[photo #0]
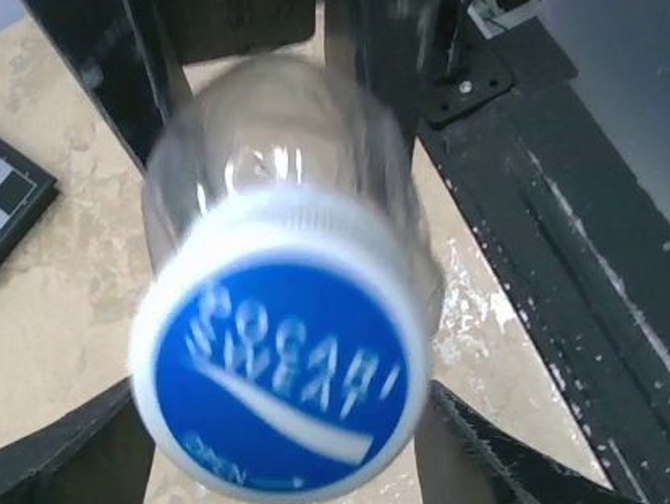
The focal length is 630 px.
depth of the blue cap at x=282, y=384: 2.2 inches
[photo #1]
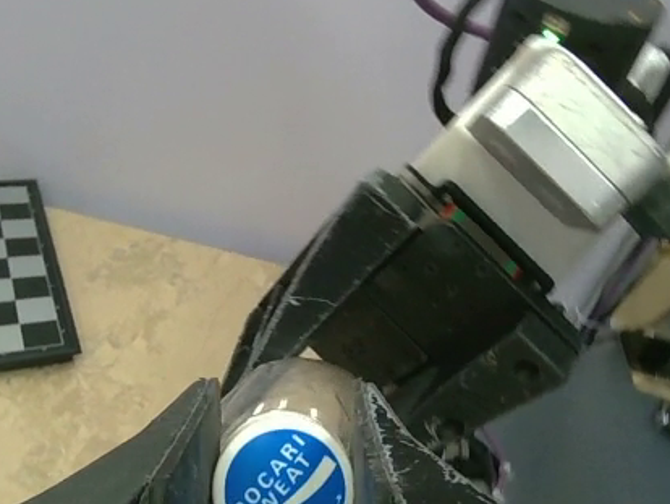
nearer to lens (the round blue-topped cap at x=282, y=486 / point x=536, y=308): the round blue-topped cap at x=282, y=486
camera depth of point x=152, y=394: 24.1 inches
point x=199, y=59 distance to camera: 28.1 inches
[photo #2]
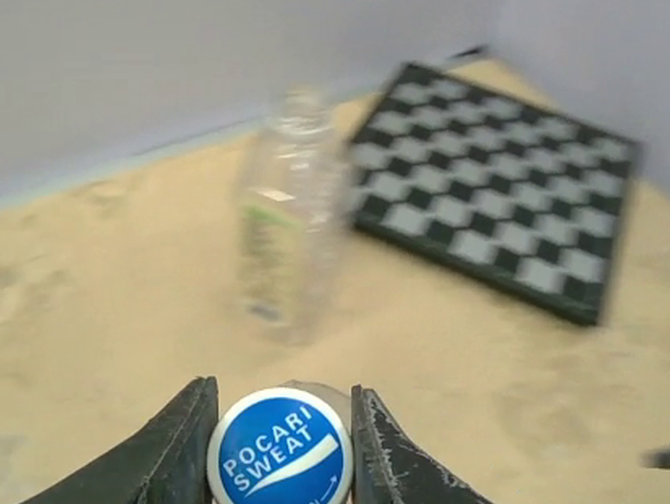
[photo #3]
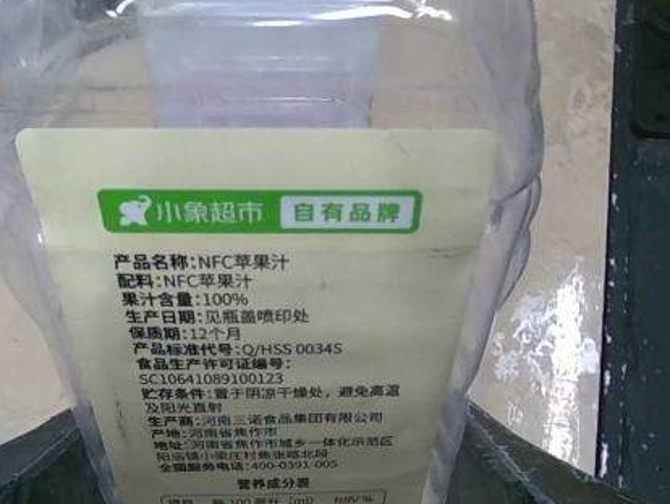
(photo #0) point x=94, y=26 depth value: 4.6 inches
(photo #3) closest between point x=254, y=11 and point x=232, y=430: point x=254, y=11
